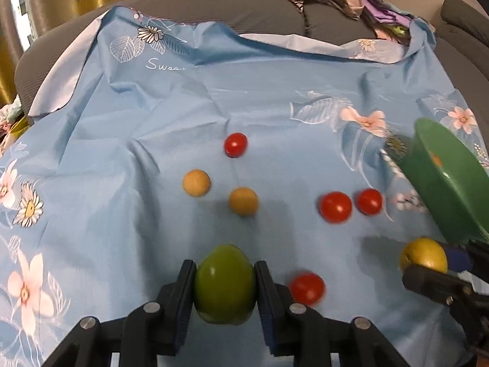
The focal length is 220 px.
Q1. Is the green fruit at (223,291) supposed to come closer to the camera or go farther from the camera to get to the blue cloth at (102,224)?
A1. farther

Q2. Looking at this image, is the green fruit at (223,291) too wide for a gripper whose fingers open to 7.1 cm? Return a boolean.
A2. false

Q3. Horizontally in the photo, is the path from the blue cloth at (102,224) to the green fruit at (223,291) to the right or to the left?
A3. right

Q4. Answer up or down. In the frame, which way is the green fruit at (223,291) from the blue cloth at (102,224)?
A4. down

